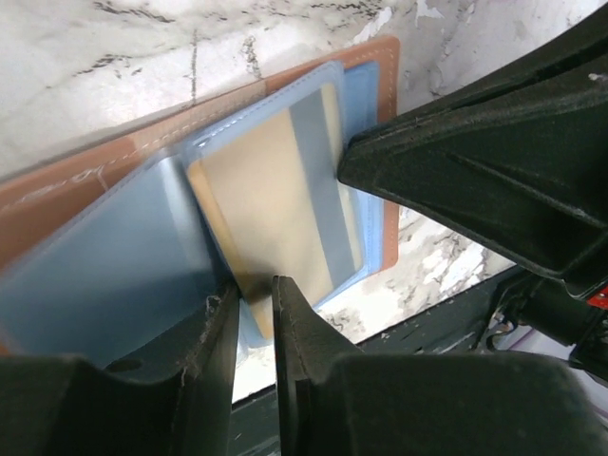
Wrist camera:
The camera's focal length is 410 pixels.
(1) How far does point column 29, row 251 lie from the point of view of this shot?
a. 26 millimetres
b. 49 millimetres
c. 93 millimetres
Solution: c
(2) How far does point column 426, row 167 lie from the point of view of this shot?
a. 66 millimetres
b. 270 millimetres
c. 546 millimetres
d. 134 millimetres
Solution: d
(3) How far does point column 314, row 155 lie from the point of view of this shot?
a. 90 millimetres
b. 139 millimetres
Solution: b
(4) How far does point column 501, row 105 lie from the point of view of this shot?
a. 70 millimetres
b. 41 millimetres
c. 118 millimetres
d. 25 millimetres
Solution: c
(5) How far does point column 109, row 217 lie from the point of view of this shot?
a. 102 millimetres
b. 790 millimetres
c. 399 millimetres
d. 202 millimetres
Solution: a
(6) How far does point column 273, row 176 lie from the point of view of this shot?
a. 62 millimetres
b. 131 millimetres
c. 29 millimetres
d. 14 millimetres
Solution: b
